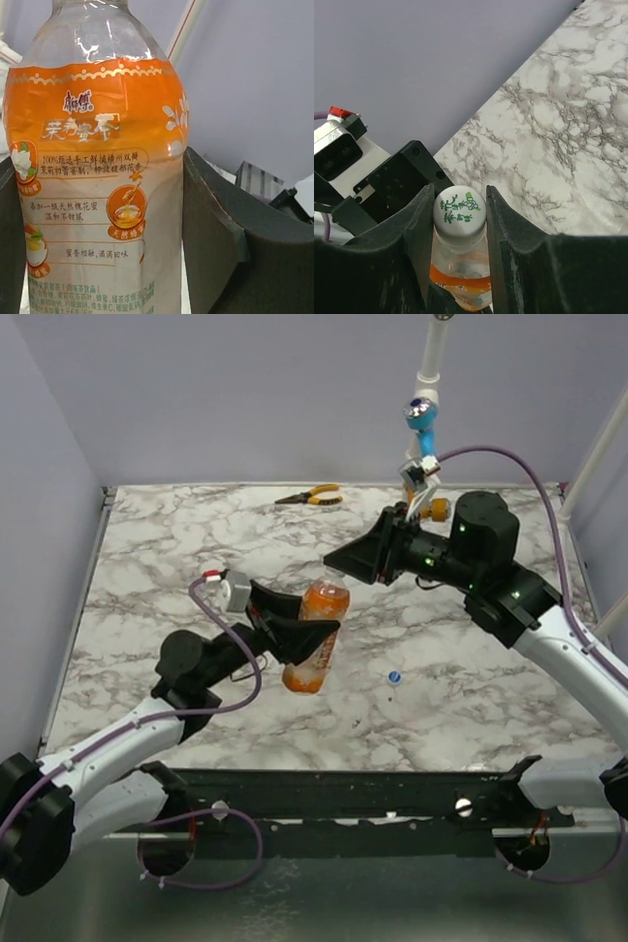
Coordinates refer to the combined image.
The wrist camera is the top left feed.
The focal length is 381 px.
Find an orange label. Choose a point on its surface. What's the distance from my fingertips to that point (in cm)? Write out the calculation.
Where the fingertips would meet: at (107, 155), depth ≈ 14.9 cm
Orange label: at (93, 162), depth ≈ 10.5 cm
Forward = object depth - fingertip depth = 10.5 - 14.9 = -4.4 cm
Right of the fingertips ≈ -0.2 cm
Down from the fingertips ≈ -0.4 cm
Distance = √(forward² + right² + down²) = √((-4.4)² + (-0.2)² + (-0.4)²) = 4.4 cm
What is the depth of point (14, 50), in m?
0.898
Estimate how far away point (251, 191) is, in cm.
73.3
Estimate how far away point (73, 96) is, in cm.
10.6
